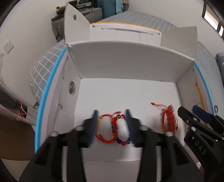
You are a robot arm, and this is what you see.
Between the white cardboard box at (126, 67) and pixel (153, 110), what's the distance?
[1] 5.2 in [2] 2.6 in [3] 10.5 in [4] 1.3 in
1
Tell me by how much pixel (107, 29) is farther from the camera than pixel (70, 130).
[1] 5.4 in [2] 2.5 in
1
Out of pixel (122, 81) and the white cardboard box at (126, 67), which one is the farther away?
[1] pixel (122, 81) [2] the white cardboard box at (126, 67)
1
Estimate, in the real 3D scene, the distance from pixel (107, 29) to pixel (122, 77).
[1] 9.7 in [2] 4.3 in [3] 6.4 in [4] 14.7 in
1
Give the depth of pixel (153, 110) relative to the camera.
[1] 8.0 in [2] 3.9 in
1
